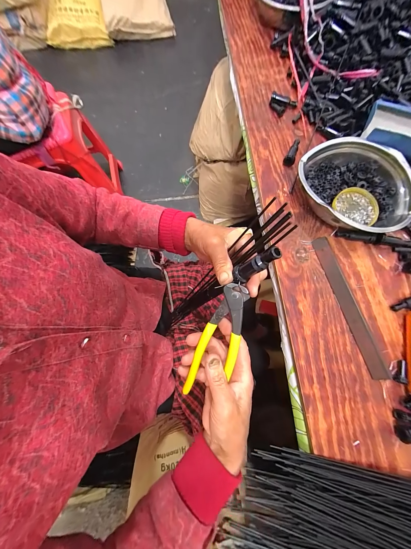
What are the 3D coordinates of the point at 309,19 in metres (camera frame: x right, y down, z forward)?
(0.265, -0.647, 0.522)

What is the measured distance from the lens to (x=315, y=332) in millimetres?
379

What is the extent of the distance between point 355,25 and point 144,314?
877mm

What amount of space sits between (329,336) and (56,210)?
18.40 inches

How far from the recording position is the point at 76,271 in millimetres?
210

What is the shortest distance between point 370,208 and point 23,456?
59.1 centimetres

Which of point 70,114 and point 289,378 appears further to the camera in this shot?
point 70,114

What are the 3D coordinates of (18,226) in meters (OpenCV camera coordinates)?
(-0.165, -0.042, 0.181)

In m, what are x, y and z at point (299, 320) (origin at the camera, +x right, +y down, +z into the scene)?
(0.177, 0.085, 0.385)

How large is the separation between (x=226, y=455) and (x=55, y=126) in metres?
1.19

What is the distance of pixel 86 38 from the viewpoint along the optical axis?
171.7 centimetres

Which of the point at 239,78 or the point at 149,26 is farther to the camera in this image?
the point at 149,26

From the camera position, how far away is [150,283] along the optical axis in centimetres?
49.0

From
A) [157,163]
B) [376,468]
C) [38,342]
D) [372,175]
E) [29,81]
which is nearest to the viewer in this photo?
[38,342]

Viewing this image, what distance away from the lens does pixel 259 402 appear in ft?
3.54

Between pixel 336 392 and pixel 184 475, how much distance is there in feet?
0.91

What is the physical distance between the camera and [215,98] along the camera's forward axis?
2.845ft

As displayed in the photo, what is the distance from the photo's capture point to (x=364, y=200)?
1.362ft

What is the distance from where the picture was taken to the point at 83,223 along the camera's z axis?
0.30 metres

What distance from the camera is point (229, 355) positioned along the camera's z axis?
0.26 m

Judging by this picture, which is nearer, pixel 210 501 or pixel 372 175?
pixel 210 501

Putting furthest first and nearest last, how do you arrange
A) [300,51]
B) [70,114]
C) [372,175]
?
[70,114], [300,51], [372,175]

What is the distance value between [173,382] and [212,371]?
0.27 meters
